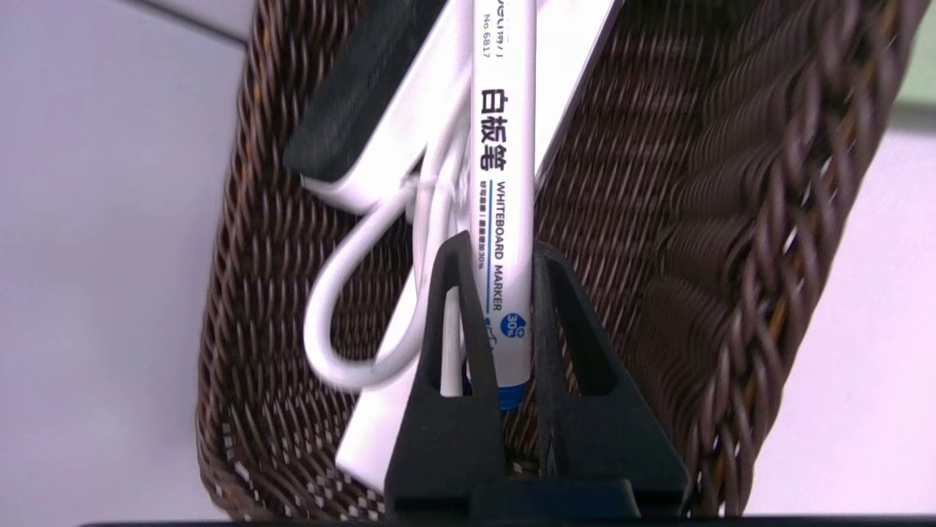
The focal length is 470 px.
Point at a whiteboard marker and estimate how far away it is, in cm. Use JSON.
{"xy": [505, 183], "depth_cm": 12.0}
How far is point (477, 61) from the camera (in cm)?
11.7
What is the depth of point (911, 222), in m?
0.168
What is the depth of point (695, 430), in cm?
11.6
